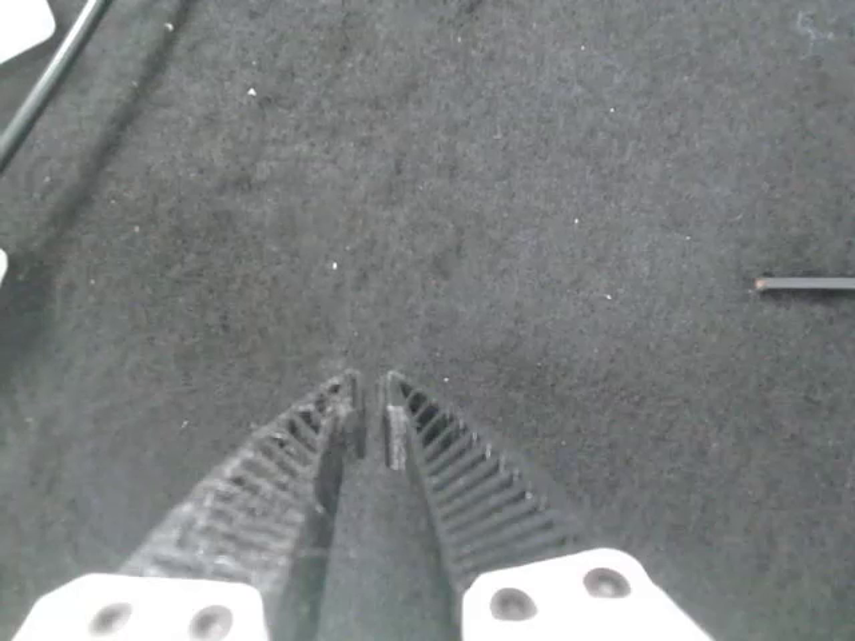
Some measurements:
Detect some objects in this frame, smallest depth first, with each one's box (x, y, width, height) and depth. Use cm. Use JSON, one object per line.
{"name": "white plastic object", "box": [13, 574, 256, 67], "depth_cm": 7.2}
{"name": "white plastic object", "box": [462, 549, 249, 92], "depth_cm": 7.6}
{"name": "thin gray metal rod", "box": [755, 278, 100, 13], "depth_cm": 14.0}
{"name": "thin gray metal rod", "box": [0, 0, 112, 174], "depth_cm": 14.9}

